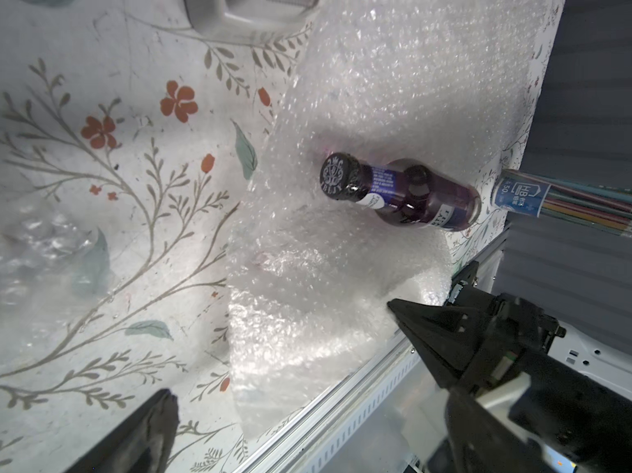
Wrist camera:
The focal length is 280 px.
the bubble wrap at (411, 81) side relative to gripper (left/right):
Right
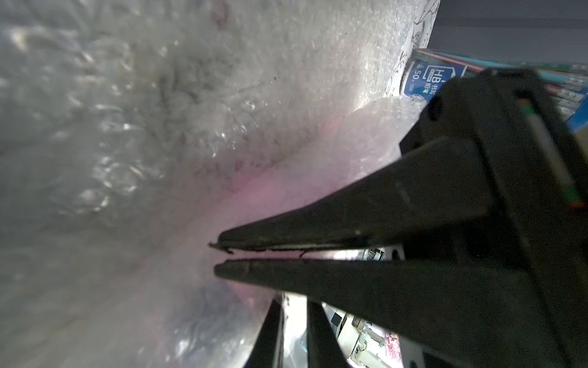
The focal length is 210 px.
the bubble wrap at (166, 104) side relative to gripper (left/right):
Left
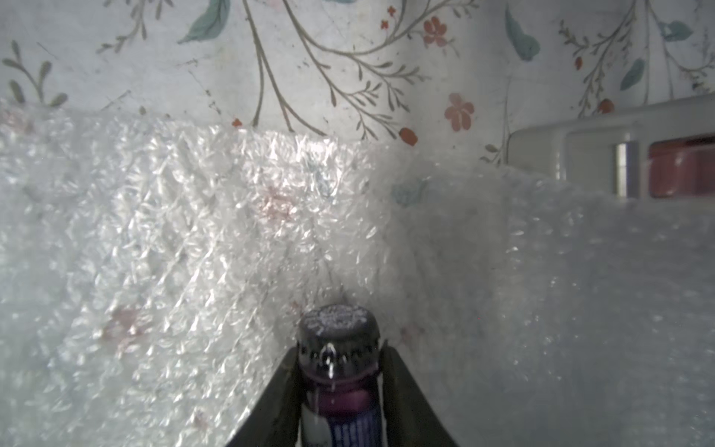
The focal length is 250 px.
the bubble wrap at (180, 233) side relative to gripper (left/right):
Left
